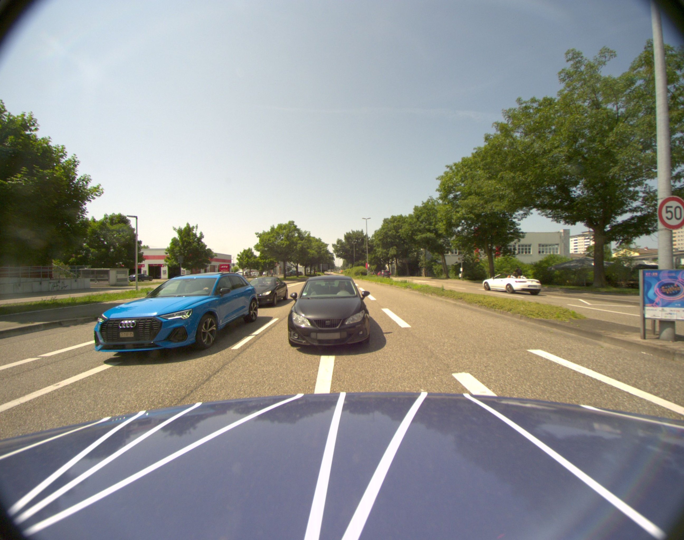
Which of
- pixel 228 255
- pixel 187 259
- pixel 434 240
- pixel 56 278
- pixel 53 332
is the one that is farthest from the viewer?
pixel 228 255

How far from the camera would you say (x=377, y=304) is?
11336 millimetres

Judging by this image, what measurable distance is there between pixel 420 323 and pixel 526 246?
81371mm

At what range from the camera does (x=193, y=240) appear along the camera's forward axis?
3449 centimetres

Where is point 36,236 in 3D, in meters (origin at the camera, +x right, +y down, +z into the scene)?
(-12.09, -1.41, 9.45)

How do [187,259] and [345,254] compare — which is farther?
[345,254]

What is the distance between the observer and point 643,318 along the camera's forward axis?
4268mm

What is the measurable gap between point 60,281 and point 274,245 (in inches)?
1081

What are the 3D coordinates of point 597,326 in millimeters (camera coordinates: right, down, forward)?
(6235, 1329, 5903)

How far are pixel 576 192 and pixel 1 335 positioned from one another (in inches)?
1169

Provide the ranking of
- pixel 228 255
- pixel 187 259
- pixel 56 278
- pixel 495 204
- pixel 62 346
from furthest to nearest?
pixel 228 255
pixel 187 259
pixel 56 278
pixel 495 204
pixel 62 346

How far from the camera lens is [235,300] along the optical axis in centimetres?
651

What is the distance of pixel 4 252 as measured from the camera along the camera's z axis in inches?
352

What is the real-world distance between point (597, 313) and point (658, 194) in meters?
8.02

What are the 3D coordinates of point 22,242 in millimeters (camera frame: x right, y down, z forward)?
(-12890, -1222, 9654)

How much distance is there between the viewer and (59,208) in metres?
10.2

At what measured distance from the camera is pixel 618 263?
18821 millimetres

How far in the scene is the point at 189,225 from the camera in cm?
3587

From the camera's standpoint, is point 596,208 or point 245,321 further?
point 596,208

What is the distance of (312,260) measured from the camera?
212 feet

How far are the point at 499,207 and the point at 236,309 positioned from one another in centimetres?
2009

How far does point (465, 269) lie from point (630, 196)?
27.6m

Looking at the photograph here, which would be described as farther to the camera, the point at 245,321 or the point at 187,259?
the point at 187,259
